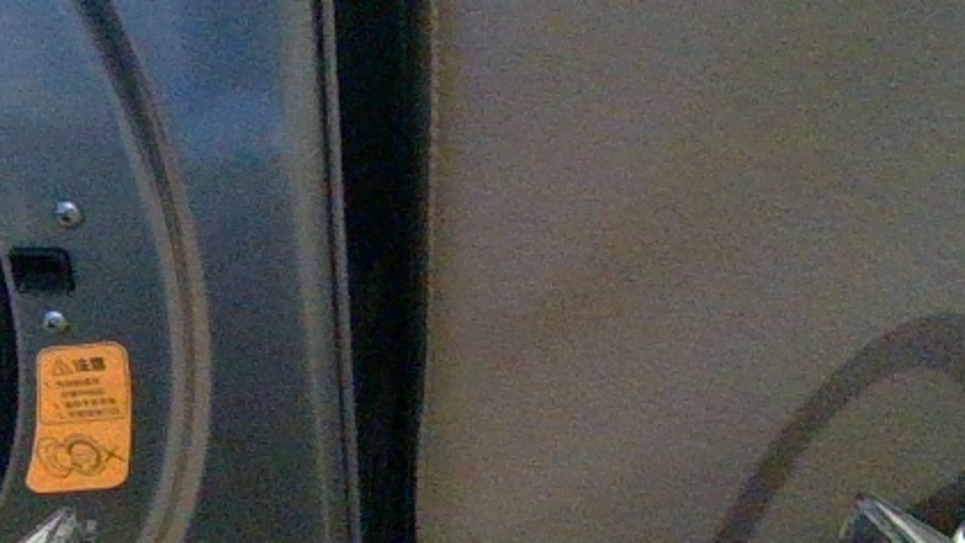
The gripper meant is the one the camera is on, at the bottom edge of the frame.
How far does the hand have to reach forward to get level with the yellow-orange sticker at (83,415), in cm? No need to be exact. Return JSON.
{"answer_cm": 17}
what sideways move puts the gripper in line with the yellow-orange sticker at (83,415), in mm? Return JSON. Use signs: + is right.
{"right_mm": -104}
